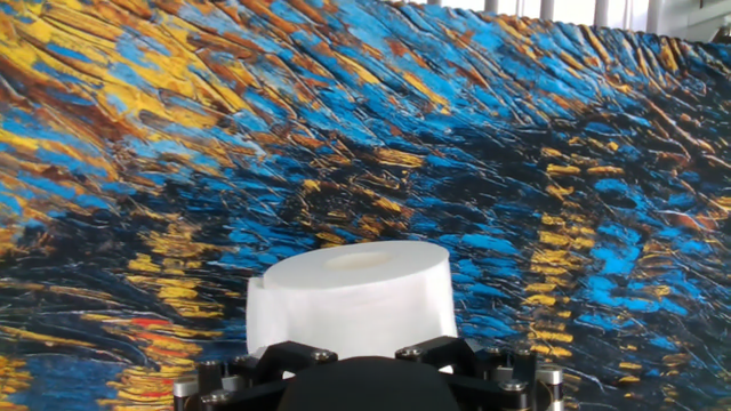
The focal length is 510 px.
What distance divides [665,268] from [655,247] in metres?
0.020

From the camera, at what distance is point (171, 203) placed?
0.351 metres

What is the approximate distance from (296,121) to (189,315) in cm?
15.4

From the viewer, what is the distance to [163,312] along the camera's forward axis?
0.358m

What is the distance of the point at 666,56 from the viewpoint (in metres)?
0.378

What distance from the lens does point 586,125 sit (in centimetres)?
38.1

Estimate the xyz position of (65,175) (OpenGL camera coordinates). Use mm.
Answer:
(-201, 25, -342)

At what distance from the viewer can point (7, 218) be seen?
341 millimetres

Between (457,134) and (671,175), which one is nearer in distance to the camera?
(457,134)

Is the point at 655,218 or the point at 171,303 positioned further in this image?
the point at 655,218

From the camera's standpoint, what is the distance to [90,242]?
34.9 cm

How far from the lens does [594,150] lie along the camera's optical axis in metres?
0.384

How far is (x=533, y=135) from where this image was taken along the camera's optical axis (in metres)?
0.375

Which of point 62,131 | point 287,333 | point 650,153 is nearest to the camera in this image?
point 287,333

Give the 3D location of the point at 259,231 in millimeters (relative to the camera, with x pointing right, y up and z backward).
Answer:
(-77, -13, -360)

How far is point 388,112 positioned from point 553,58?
0.411 feet

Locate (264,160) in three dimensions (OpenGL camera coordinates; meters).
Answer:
(-0.073, 0.036, -0.356)

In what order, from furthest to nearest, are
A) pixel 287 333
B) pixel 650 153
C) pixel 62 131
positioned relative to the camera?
pixel 650 153
pixel 62 131
pixel 287 333

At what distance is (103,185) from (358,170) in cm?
17.1

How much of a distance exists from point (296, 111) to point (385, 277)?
146mm

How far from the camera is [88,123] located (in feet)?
1.115

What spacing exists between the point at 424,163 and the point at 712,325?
26.8 centimetres

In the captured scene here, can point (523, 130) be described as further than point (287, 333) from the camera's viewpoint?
Yes
